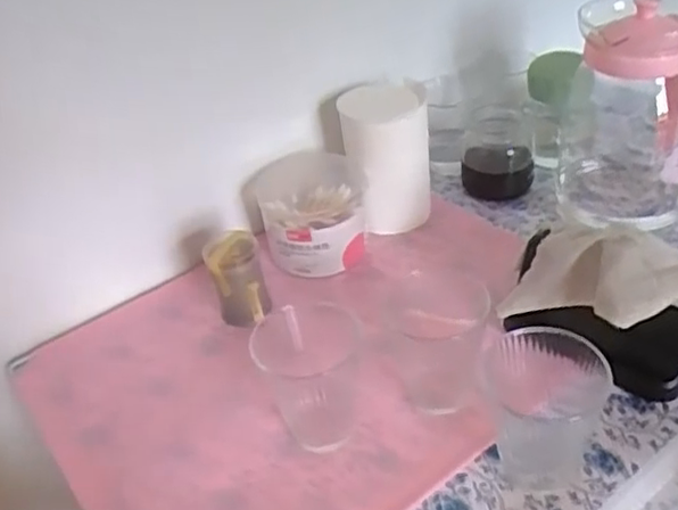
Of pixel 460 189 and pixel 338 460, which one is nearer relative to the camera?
pixel 338 460

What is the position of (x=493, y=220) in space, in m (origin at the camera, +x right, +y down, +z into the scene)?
(0.153, -0.035, 0.709)

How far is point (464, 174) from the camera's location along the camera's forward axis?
0.75 meters

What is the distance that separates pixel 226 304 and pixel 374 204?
167 millimetres

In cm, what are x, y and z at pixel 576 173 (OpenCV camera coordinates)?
(24.2, -8.3, 72.8)

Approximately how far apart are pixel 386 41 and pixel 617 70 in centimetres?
30.1

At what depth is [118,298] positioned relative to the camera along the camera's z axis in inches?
25.96

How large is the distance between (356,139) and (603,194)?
0.26m

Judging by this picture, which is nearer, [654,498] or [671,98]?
[654,498]

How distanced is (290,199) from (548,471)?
34.1 cm

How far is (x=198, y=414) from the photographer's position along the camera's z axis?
0.54 meters

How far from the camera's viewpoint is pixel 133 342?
2.016 ft

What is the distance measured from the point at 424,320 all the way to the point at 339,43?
31.4 cm

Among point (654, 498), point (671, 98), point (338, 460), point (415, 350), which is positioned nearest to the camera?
point (654, 498)

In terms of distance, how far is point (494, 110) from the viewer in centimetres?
74.1

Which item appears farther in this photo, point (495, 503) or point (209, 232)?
point (209, 232)

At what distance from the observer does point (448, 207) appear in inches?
28.84

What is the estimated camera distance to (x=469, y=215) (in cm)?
71.9

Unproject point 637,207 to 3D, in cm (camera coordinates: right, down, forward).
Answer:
(28.3, -4.5, 67.7)

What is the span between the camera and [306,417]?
0.53 metres

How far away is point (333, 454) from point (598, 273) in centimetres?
22.8

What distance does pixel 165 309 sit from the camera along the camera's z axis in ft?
2.11

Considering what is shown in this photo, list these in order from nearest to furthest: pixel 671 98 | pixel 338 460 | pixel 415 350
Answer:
pixel 338 460 → pixel 415 350 → pixel 671 98
